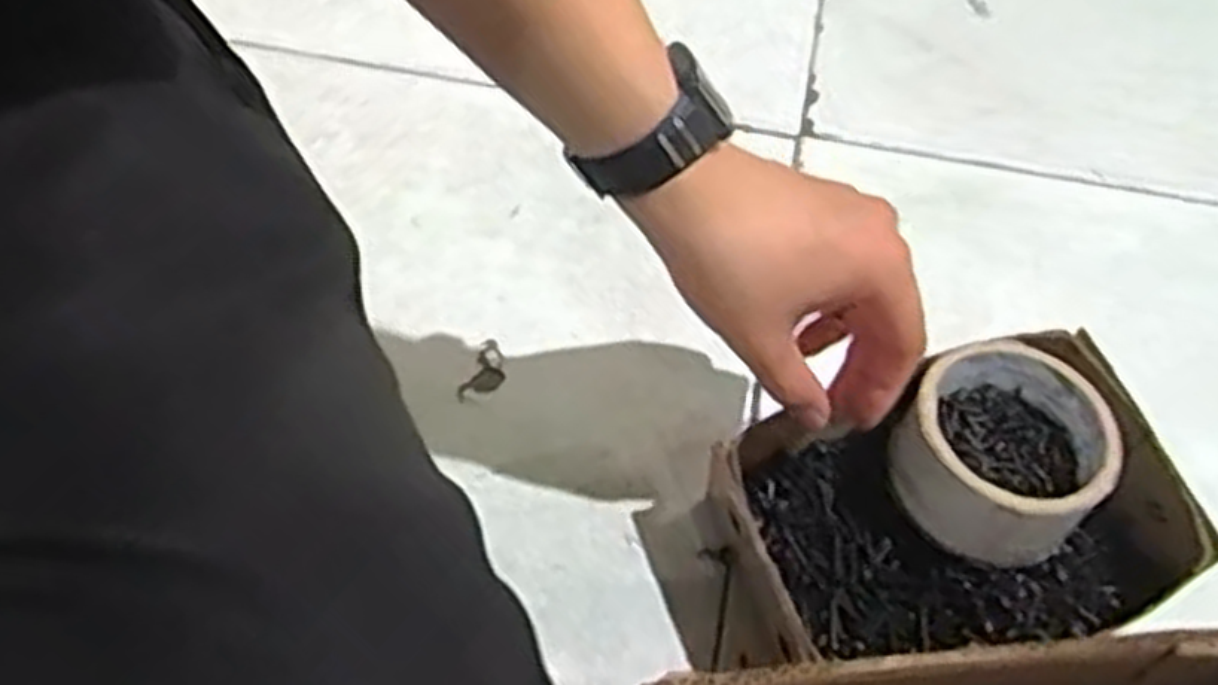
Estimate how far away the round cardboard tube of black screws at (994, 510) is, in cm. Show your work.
Endpoints: (887, 453), (1124, 453)
Real size ~ 10.5 cm
Size in pixels = 1124 - 887 = 237 px
Focal length ~ 1180 px
Distance = focal length * real size / size in pixels = 1180 * 10.5 / 237 = 52.3 cm
